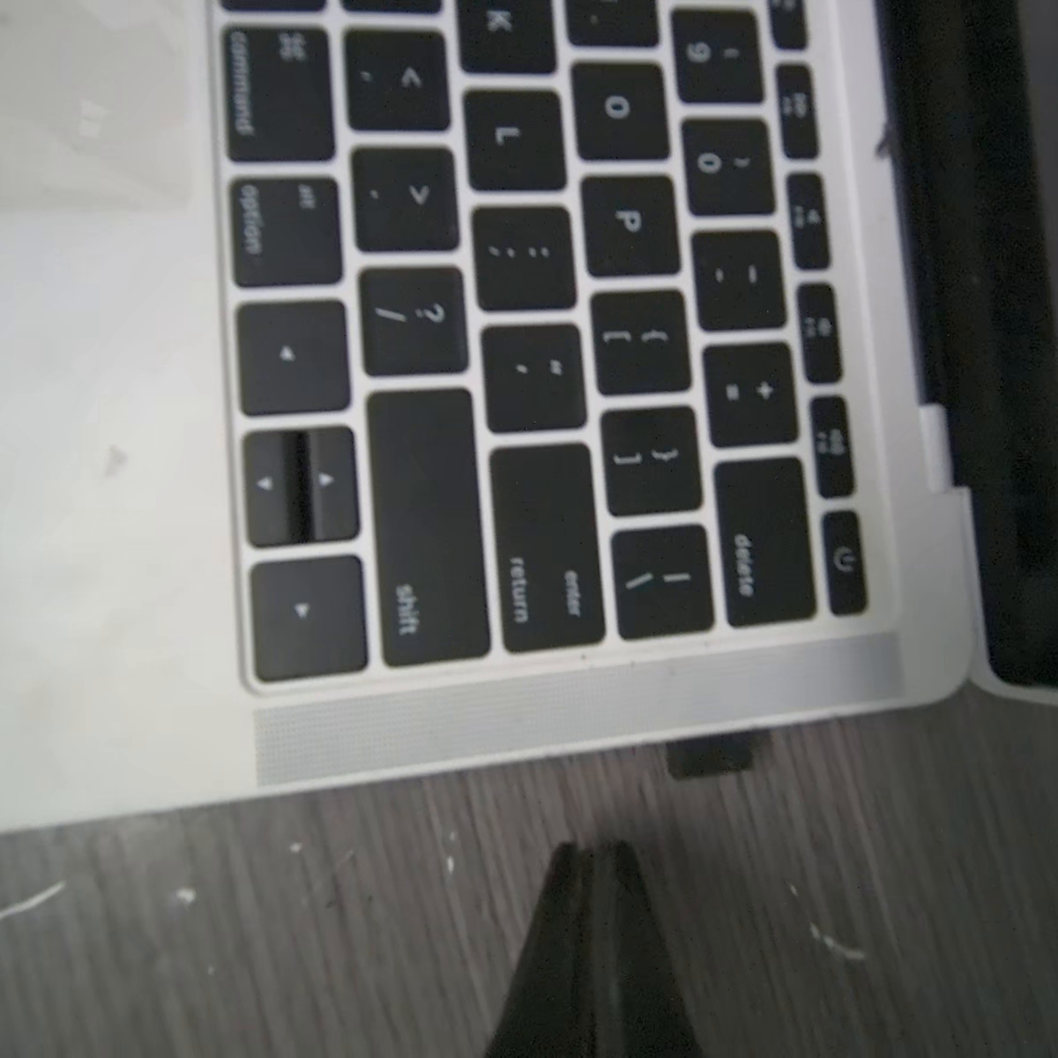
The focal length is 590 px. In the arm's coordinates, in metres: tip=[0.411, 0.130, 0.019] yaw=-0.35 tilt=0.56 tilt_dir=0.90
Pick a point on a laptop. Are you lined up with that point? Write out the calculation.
Laptop: pixel (409, 387)
Where the gripper would land: (608, 871)
Offset right in the image ≈ -0.033 m
Offset up in the image ≈ 0.072 m
Image right, in the arm's axes = (cos(yaw), sin(yaw)) = (cos(-0.35), sin(-0.35)) = (0.939, -0.343)
Image up, in the arm's axes = (-sin(yaw), cos(yaw)) = (0.343, 0.939)
Move = offset right × image right + offset up × image up = -0.033 × (0.939, -0.343) + 0.072 × (0.343, 0.939) = (-0.006, 0.079) m
Target = tip + move = (0.411, 0.130) + (-0.006, 0.079) = (0.405, 0.209) m
Length of the move = √((-0.006)² + 0.079²) = 0.079 m
Lined up (within 0.02 m)? 0.079 ≥ 0.02, so no
